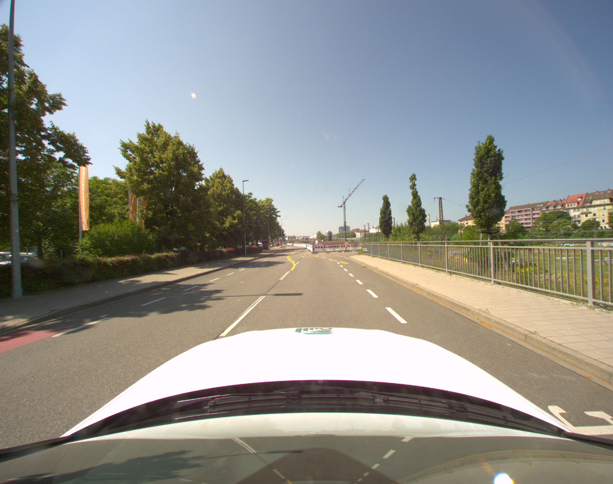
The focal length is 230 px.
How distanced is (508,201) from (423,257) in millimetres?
4022

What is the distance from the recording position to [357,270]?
12146mm

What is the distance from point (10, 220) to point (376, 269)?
1441 cm

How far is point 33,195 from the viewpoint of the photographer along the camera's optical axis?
8015mm

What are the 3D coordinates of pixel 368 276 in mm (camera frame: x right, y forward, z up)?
(2519, 10088, -1548)

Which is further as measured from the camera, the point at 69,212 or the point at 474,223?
the point at 69,212

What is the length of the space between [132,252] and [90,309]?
9143 mm

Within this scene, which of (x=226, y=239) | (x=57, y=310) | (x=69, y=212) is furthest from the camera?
(x=226, y=239)

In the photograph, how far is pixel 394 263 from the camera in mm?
14010

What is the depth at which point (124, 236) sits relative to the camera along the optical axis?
44.2 feet

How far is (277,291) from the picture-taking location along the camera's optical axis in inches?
290

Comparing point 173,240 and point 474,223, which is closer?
point 474,223

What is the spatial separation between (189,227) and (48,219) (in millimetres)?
9701

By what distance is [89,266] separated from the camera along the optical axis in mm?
9339

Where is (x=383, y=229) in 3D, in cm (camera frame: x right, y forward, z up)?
(744, 2365, 109)

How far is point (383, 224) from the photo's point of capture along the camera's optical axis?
77.1 feet

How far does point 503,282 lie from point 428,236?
76.2ft

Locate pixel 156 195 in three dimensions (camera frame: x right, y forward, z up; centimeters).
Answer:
(-1084, 1617, 314)

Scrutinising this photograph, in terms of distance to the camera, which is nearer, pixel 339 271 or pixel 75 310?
pixel 75 310

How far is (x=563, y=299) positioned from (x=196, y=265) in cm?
1855

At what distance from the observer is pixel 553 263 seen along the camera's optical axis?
5154mm

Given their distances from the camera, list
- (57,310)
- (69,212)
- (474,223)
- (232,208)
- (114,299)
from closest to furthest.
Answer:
1. (57,310)
2. (114,299)
3. (474,223)
4. (69,212)
5. (232,208)

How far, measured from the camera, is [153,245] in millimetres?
15159
